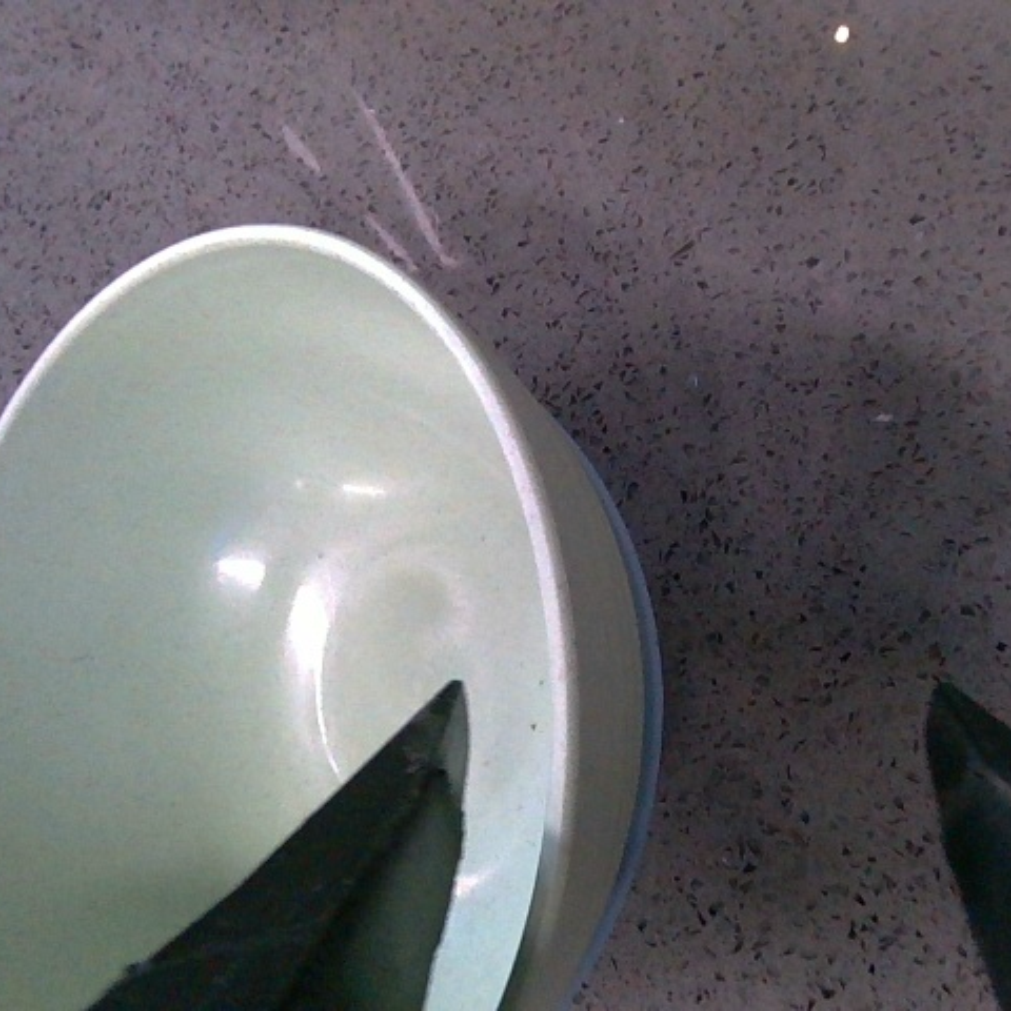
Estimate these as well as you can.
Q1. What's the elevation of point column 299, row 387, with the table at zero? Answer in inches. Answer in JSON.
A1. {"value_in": 1.7}

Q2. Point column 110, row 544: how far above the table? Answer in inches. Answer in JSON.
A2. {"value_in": 1.6}

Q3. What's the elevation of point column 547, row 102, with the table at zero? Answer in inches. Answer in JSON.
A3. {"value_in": 0.0}

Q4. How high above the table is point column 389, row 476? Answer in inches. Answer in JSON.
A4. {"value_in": 0.6}

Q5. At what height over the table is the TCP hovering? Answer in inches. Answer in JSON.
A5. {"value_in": 3.0}

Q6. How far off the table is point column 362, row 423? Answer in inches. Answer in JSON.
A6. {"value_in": 1.2}

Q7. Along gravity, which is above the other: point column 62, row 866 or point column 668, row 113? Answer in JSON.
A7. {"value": "point column 62, row 866"}

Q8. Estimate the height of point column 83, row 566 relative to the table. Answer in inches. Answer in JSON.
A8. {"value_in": 1.7}

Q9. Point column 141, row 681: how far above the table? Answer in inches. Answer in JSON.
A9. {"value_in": 1.1}

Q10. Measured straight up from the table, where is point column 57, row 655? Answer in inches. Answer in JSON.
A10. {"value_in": 1.7}

